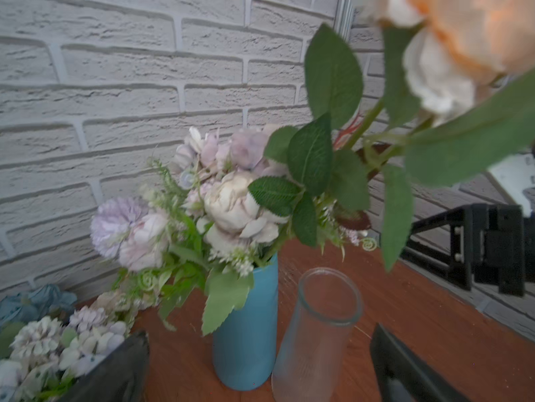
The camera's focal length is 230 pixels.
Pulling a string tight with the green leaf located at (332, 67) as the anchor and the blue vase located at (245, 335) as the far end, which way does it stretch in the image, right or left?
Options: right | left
left
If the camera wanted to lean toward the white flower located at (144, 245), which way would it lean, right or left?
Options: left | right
left
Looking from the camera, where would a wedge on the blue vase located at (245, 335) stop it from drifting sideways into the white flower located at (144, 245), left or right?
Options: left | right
left
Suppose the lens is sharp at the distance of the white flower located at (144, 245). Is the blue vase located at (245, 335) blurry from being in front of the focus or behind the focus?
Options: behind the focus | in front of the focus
behind the focus
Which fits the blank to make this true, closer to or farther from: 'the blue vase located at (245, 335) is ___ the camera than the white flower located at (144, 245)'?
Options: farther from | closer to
farther from
